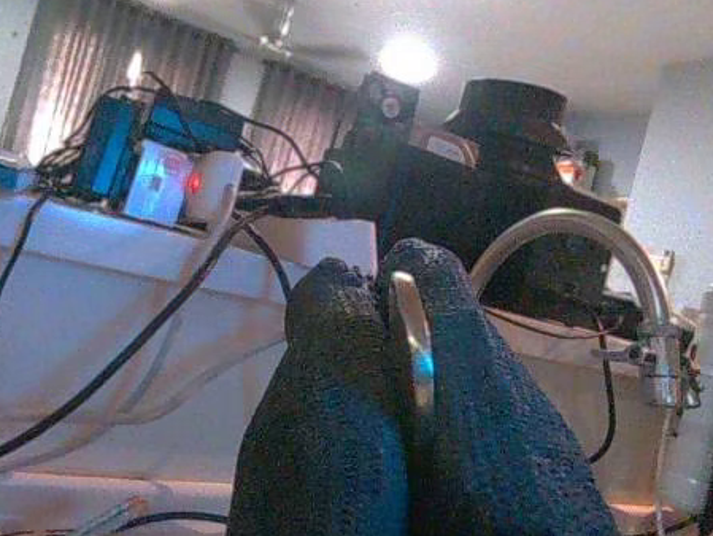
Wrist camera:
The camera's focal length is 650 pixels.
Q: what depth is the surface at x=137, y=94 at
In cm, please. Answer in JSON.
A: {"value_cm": 49.9}
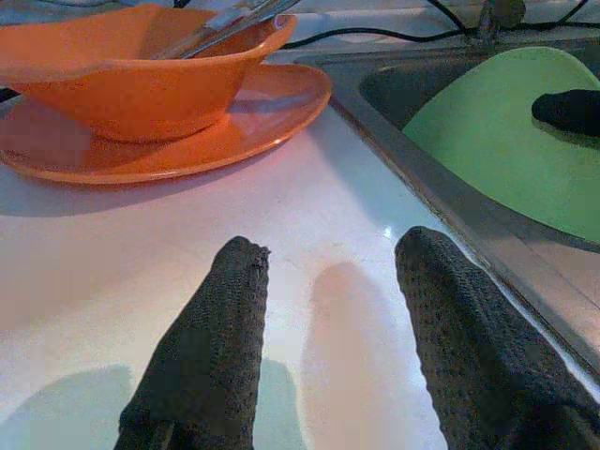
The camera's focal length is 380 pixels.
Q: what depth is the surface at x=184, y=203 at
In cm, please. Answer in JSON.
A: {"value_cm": 18.8}
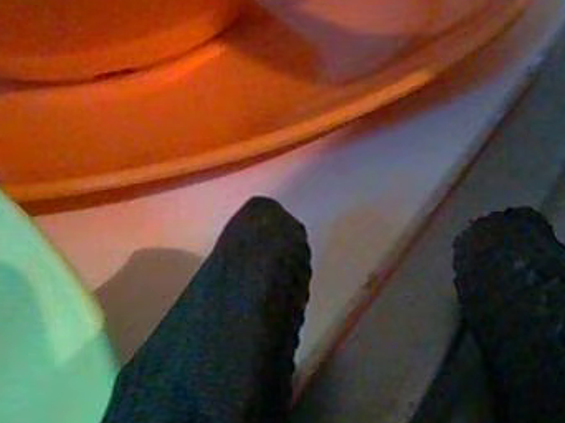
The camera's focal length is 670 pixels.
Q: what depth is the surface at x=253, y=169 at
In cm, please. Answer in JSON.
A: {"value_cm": 14.8}
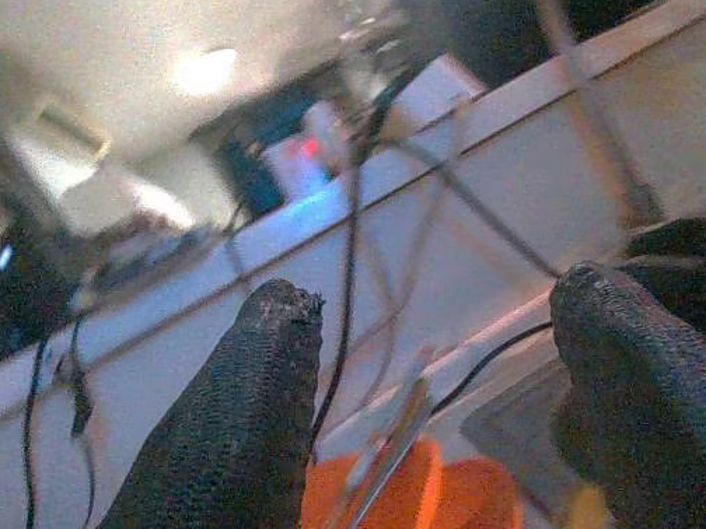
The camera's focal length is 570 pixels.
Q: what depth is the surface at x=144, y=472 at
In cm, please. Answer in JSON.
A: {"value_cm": 6.5}
